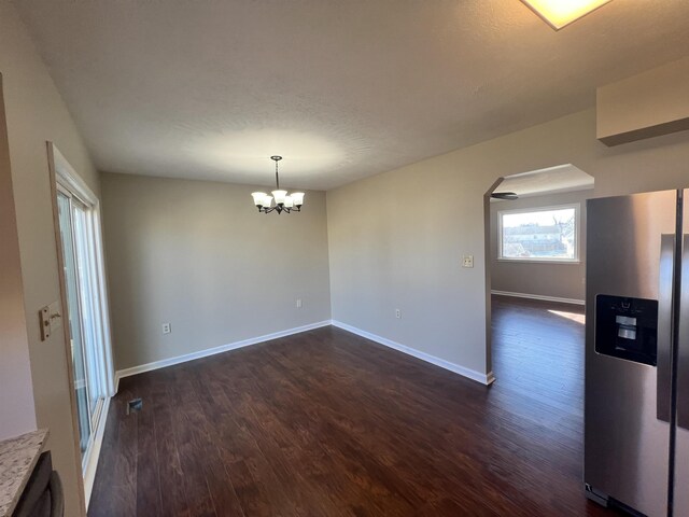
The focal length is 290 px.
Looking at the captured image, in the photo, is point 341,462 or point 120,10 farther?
point 341,462

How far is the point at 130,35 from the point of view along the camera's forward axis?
1.29m

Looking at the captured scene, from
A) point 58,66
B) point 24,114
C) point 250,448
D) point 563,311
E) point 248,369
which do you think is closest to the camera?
point 24,114

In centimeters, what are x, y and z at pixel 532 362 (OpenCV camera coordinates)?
(224, 124, 350)

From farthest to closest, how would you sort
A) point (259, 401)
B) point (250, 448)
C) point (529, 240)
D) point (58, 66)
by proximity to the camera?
point (529, 240)
point (259, 401)
point (250, 448)
point (58, 66)

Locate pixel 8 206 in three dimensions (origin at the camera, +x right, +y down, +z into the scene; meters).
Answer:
(-1.11, -0.17, 0.97)

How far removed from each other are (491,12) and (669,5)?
2.42 feet

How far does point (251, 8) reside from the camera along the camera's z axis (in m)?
1.17

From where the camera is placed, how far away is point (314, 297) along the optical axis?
16.8 ft

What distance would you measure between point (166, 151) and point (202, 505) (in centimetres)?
280

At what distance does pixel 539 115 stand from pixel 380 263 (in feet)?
8.11

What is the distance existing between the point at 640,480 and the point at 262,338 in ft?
13.5

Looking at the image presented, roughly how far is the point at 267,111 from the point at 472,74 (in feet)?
4.33

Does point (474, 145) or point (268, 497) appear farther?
point (474, 145)

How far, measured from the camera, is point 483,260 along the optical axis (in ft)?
9.69

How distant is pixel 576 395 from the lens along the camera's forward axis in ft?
9.00

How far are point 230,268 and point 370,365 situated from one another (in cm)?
237

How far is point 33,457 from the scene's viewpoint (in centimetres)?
84

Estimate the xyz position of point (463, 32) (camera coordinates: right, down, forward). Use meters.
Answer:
(0.54, -1.03, 1.34)

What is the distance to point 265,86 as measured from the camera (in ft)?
5.71

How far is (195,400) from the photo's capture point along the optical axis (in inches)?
116

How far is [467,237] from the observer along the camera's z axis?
10.1 feet

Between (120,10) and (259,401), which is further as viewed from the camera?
(259,401)
